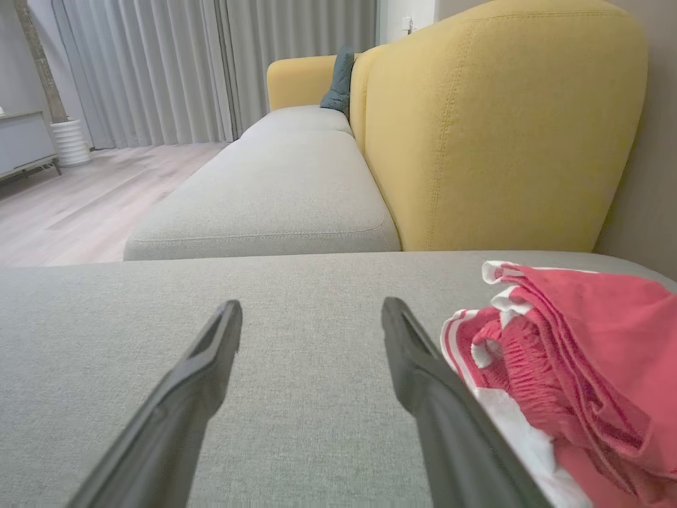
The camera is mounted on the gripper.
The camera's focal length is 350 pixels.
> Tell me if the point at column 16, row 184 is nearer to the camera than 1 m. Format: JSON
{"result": false}
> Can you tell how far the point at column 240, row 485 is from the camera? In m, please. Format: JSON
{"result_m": 0.20}
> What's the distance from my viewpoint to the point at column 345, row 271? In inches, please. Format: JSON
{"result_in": 17}
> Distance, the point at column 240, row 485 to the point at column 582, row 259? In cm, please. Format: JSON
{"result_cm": 50}
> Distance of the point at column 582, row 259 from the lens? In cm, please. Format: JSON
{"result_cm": 49}
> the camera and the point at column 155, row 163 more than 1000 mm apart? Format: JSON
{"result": true}
